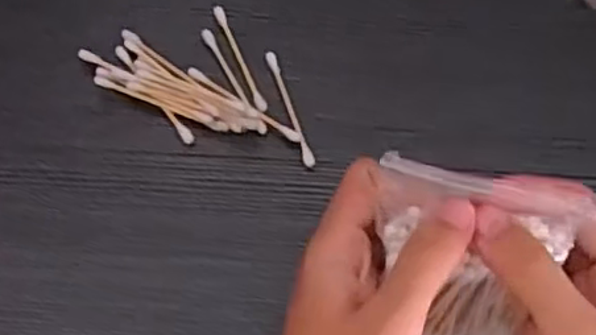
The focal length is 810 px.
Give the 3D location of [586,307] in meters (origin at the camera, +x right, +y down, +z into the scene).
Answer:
(0.095, 0.046, 0.273)

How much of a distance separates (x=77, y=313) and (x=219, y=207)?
3.29 inches

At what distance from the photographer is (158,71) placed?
41.2 cm

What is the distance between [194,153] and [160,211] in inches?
1.30

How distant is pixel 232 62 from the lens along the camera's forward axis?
16.60 inches

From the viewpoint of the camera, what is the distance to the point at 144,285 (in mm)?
386

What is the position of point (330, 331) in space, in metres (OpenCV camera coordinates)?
(0.011, 0.056, 0.281)

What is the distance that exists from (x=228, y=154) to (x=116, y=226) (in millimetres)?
65

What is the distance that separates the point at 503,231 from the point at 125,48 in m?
0.23

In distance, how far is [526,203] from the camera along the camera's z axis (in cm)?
29.4

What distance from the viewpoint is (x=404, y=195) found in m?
0.30

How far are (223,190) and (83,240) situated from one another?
2.81 inches

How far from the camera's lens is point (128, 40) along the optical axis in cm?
42.0

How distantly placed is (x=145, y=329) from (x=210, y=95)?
0.12 m

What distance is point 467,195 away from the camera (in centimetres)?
29.3

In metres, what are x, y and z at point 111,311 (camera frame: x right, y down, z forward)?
(-0.089, 0.069, 0.383)

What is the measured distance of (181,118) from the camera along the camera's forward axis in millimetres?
400

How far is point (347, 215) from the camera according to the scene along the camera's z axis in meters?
0.30
